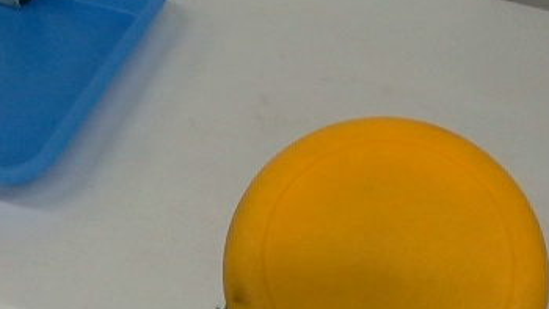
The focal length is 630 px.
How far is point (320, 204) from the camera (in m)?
0.07
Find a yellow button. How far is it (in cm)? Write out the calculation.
Location: (388, 279)
Endpoints: (224, 253), (546, 298)
Size in pixels = sqrt((546 - 224)^2 + (298 - 253)^2) = 325 px
Actual size: about 3.7 cm
Depth = focal length * actual size / size in pixels = 630 * 3.7 / 325 = 7.2 cm
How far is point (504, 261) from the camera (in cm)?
7.1
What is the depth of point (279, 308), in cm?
6.9
